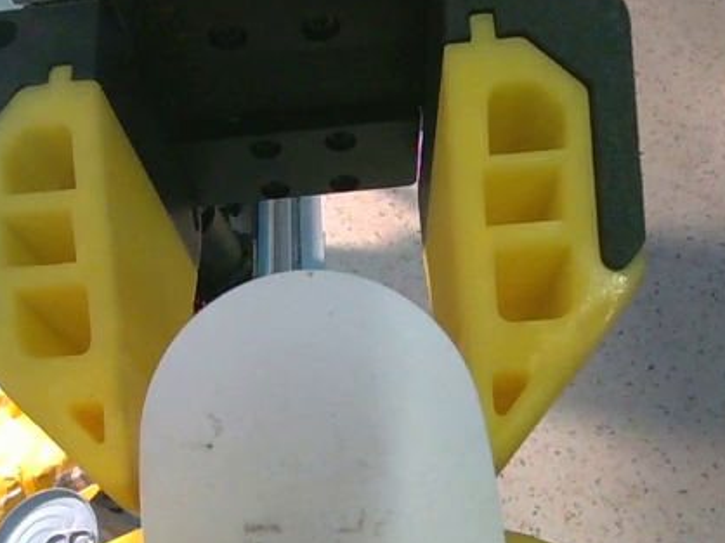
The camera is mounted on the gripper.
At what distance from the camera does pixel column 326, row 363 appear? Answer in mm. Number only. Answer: 75
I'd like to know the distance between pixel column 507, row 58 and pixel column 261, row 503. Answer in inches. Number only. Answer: 2.7
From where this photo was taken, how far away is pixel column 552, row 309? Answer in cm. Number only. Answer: 9.9
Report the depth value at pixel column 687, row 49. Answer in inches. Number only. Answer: 21.0
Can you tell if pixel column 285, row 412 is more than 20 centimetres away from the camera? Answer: no
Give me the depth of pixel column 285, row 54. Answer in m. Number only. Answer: 0.127
